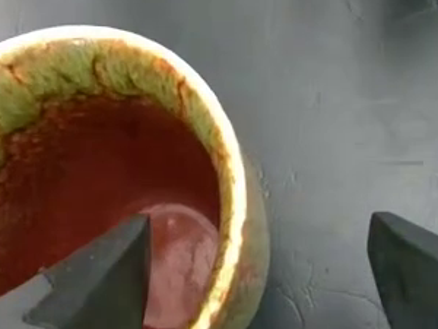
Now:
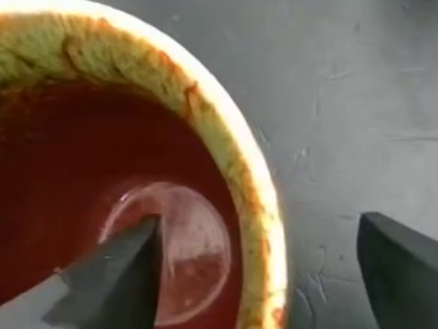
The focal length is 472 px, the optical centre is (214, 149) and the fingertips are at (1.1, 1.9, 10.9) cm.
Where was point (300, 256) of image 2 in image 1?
[290, 270]
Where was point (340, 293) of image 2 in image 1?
[328, 302]
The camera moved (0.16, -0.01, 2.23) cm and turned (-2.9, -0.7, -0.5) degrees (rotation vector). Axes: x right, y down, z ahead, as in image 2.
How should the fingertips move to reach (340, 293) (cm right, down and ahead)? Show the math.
In image 1: (328, 302)
Lens distortion: small
With the camera's turn undone = (328, 302) rotated by (2.9, 0.7, 0.5) degrees = (331, 277)
Disparity in y = 277 - 293 = -16 px
Pixels from centre = 277 - 149 = 128 px
Depth = (focal length × move down - pixels from centre × move ahead) / disparity = (472 × (-0.01) - 128 × 2.23) / (-16) = (-4.72 - 285.44) / (-16) = -290.16 / (-16) = 18.1 cm
Right of the camera = (x - centre x) × depth / focal length = (340 - 214) × 18.1 / 472 = 4.8 cm
Down from the camera = (y - centre y) × depth / focal length = (293 - 149) × 18.1 / 472 = 5.5 cm
From the fingertips = (right, down, depth) - fingertips = (4.8, 5.5, 18.1) - (1.1, 1.9, 10.9) = (3.7, 3.6, 7.2) cm
Between the fingers? no
